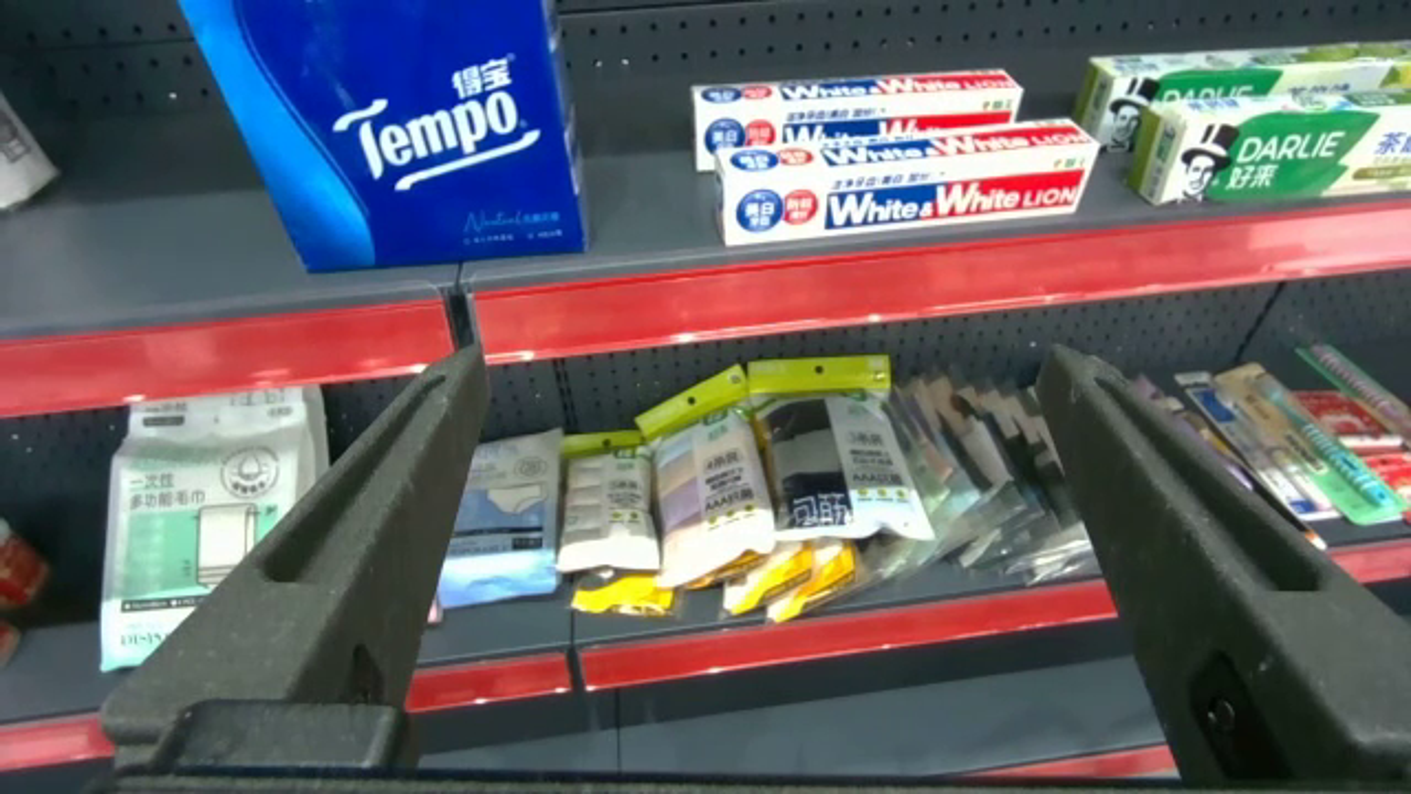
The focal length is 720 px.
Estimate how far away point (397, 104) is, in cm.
34.9
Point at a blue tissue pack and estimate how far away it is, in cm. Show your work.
Position in the image: (400, 98)
Edges: (244, 136), (570, 112)
Size in pixels = √((570 − 244)² + (136 − 112)²) = 327 px
True size ≈ 16.1 cm
Depth = focal length × true size ÷ size in pixels = 720 × 16.1 ÷ 327 = 35.4 cm
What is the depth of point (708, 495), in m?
0.717
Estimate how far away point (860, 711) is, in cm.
98.5
